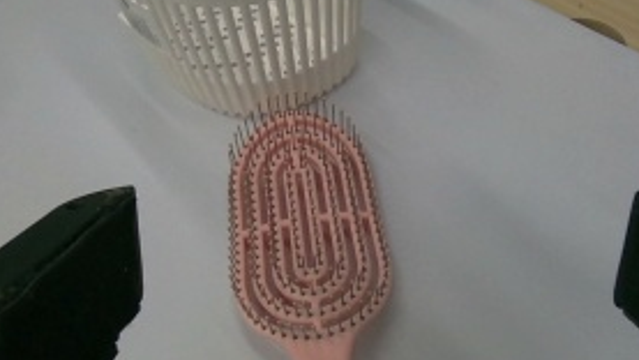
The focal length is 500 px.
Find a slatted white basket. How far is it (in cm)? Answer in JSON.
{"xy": [234, 17], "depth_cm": 22.4}
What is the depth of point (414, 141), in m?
0.27
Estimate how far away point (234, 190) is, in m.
0.25
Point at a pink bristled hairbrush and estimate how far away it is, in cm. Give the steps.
Position in the image: (307, 225)
Edge pixels: (231, 278), (388, 274)
Size in the image = √((388 - 231)² + (278 - 274)²) = 157 px
True size ≈ 7.0 cm
Depth = focal length · true size / size in the image = 500 · 7.0 / 157 = 22.3 cm
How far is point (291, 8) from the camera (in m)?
0.24
